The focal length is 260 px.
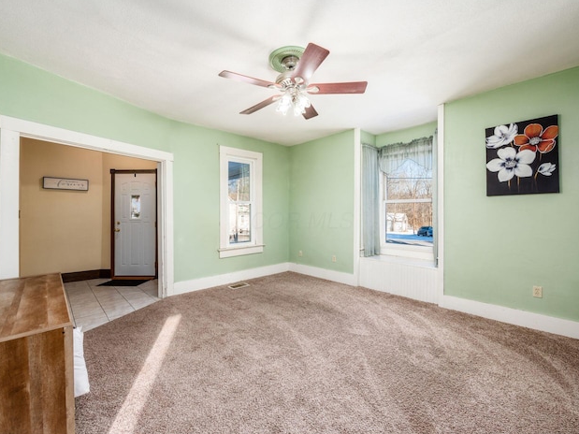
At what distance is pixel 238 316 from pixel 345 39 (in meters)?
2.94

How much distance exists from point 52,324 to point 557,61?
4251 mm

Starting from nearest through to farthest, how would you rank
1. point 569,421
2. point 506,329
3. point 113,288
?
point 569,421
point 506,329
point 113,288

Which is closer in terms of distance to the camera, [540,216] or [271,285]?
[540,216]

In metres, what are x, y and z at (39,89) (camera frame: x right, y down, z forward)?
(-2.41, -1.23, 2.53)

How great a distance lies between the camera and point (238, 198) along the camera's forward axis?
478 centimetres

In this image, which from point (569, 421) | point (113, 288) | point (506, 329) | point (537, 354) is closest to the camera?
point (569, 421)

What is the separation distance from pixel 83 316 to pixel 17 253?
1068 millimetres

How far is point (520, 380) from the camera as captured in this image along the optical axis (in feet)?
5.92

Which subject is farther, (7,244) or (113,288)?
(113,288)

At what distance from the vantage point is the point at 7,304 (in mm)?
1606

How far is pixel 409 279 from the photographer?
3634mm

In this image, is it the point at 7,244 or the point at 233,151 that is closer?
the point at 7,244

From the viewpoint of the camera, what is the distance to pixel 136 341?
7.94 ft

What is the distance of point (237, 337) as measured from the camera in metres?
2.51

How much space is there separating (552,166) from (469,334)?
6.10 ft

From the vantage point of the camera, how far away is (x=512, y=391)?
66.6 inches

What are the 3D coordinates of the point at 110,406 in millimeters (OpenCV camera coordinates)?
(-1105, 1175, 1593)

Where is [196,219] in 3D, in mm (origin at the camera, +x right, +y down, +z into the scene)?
(-1464, 42, 4092)

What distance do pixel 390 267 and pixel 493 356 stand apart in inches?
71.3

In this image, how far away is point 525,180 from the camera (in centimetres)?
266

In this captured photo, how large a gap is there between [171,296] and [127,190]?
8.09ft

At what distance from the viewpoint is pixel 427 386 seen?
5.72ft
